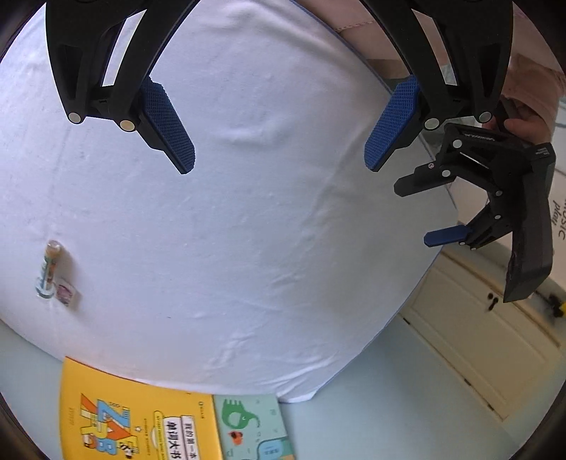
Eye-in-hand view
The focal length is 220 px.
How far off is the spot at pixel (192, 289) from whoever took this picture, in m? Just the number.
0.240
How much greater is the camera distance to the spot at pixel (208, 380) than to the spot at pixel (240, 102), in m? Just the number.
0.152
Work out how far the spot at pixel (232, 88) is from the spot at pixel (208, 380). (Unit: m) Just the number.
0.467
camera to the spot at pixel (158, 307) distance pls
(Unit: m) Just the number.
0.233
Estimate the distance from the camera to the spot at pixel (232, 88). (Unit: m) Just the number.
0.169
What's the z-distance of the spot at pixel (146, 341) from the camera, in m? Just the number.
0.246
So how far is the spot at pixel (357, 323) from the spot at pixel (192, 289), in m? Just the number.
0.339
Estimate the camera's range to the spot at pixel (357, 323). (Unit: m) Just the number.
0.406
